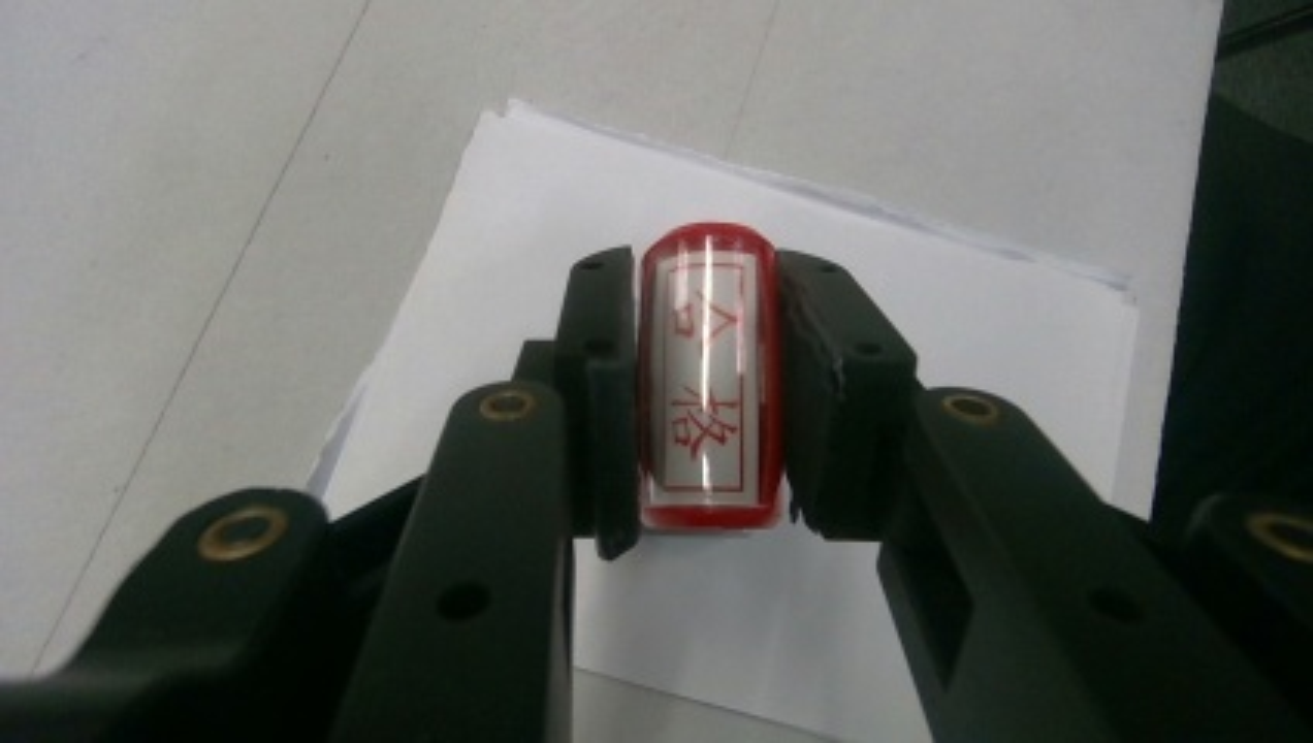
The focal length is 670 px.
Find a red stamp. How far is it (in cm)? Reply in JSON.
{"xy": [710, 385], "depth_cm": 10.1}
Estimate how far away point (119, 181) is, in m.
0.142
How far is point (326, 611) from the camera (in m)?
0.062
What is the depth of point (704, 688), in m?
0.125
